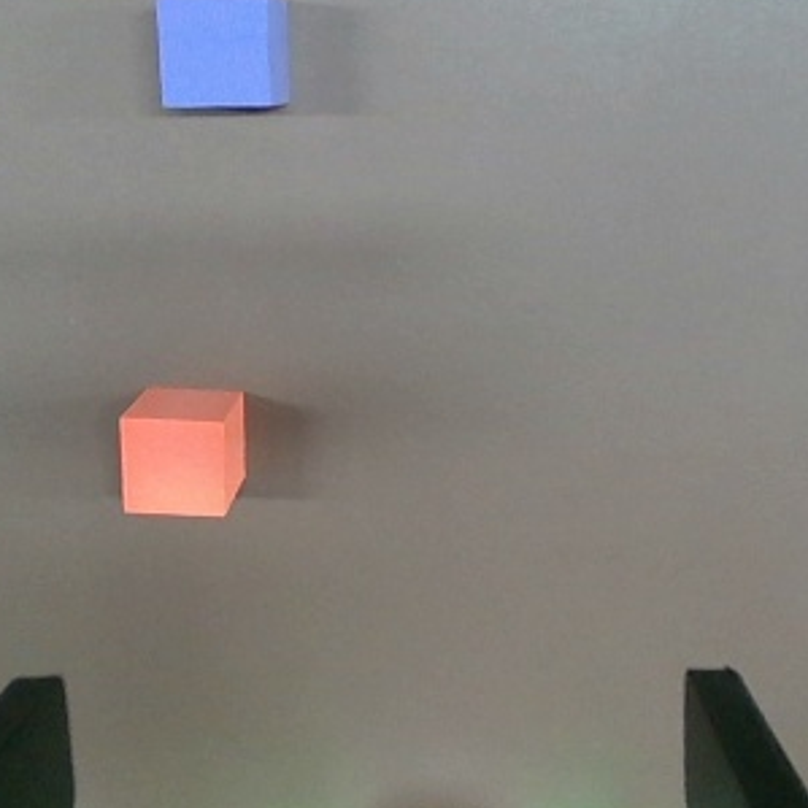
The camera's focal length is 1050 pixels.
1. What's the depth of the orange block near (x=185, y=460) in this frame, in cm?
62.0
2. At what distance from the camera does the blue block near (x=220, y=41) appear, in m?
0.565
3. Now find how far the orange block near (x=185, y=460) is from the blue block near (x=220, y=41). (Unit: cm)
24.3
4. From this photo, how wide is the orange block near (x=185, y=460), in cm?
7.1
